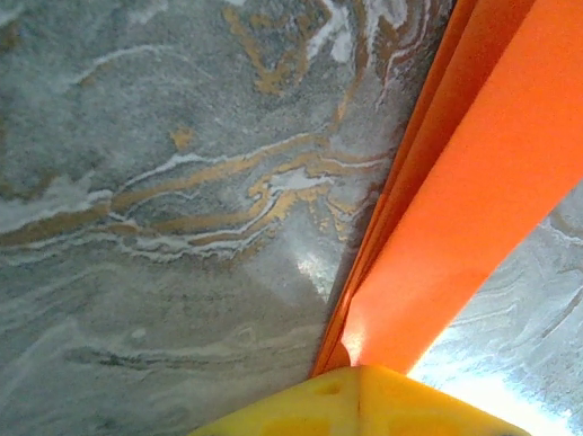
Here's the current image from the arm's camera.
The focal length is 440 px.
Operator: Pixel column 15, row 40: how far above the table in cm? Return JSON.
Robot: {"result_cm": 0}
